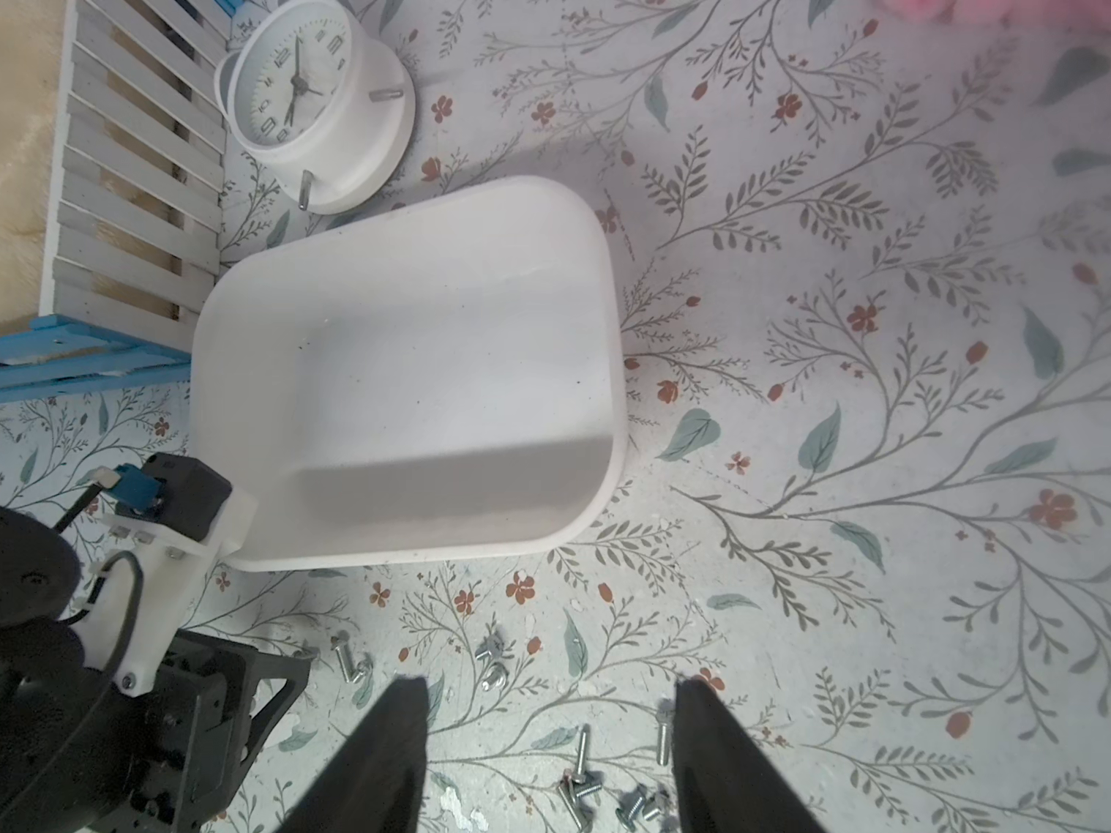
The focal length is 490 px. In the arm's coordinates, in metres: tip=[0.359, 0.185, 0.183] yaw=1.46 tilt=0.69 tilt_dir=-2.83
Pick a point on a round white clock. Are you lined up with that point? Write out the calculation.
Round white clock: pixel (315, 93)
Spot straight below the gripper: (654, 587)
Offset right in the image ≈ -0.192 m
Offset up in the image ≈ 0.273 m
Image right, in the arm's axes = (cos(yaw), sin(yaw)) = (cos(1.46), sin(1.46)) = (0.111, 0.994)
Image up, in the arm's axes = (-sin(yaw), cos(yaw)) = (-0.994, 0.111)
Move = offset right · image right + offset up · image up = -0.192 · (0.111, 0.994) + 0.273 · (-0.994, 0.111) = (-0.293, -0.161) m
New position = tip + move = (0.359, 0.185) + (-0.293, -0.161) = (0.066, 0.024) m
Length of the move = √((-0.293)² + (-0.161)²) = 0.334 m
Lined up (within 0.02 m)? 0.334 ≥ 0.02, so no
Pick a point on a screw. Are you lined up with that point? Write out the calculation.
Screw: pixel (564, 785)
Spot straight below the gripper: (654, 587)
Offset right in the image ≈ -0.050 m
Offset up in the image ≈ -0.096 m
Image right, in the arm's axes = (cos(yaw), sin(yaw)) = (cos(1.46), sin(1.46)) = (0.111, 0.994)
Image up, in the arm's axes = (-sin(yaw), cos(yaw)) = (-0.994, 0.111)
Move = offset right · image right + offset up · image up = -0.050 · (0.111, 0.994) + (-0.096) · (-0.994, 0.111) = (0.090, -0.060) m
New position = tip + move = (0.359, 0.185) + (0.090, -0.060) = (0.449, 0.125) m
Length of the move = √(0.090² + (-0.060)²) = 0.108 m
Lined up (within 0.02 m)? 0.108 ≥ 0.02, so no
